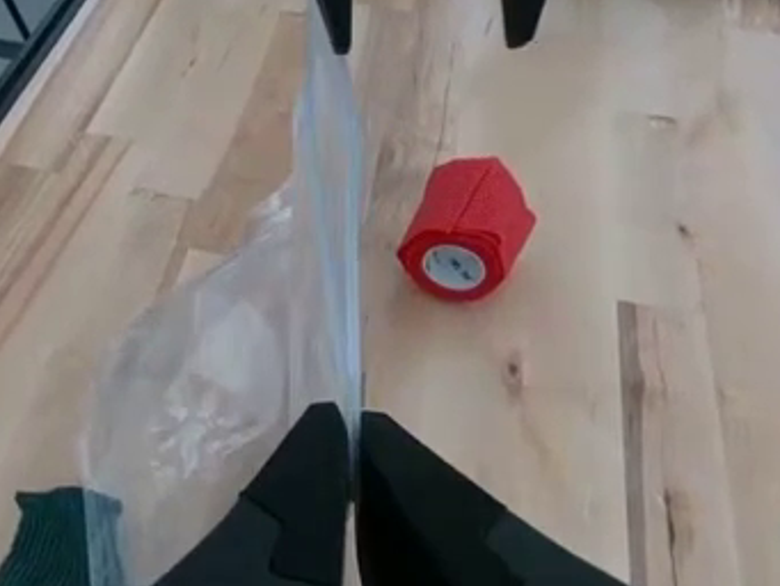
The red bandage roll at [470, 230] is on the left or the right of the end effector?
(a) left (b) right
b
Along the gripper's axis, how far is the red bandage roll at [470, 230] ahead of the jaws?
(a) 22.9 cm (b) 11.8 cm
a
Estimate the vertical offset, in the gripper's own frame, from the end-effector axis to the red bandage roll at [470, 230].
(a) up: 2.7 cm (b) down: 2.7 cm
b
